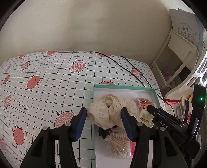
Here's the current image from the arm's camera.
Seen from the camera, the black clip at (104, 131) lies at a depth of 149 mm.
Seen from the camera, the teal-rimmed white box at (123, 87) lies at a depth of 246 mm.
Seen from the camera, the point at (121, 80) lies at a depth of 298 mm.
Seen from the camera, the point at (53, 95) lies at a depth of 214 mm.
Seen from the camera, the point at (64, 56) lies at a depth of 323 mm.
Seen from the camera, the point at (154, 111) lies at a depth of 151 mm.
